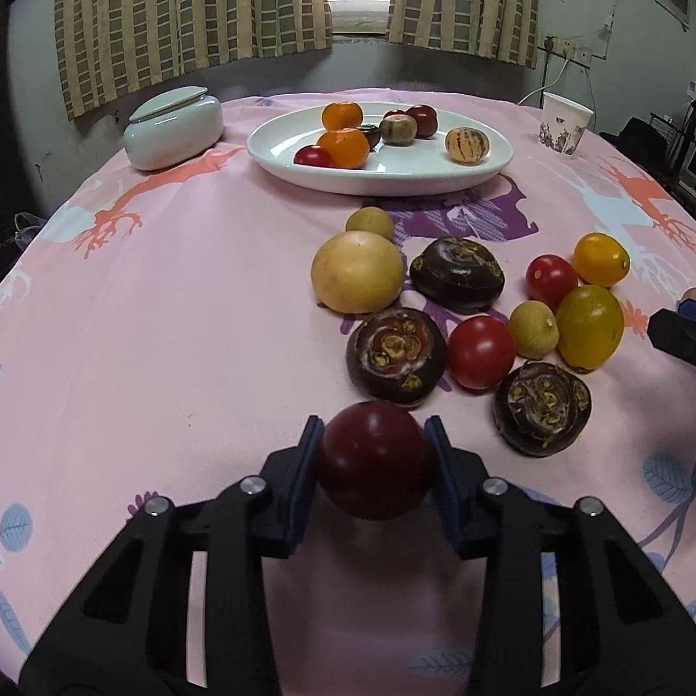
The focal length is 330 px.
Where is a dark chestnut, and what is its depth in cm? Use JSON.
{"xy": [454, 271], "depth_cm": 15.3}
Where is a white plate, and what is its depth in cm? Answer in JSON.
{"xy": [413, 175], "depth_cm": 19.4}
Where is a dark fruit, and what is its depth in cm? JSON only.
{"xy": [373, 462], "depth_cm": 8.8}
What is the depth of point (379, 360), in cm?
12.9
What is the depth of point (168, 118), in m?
0.259
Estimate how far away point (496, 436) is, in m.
0.127
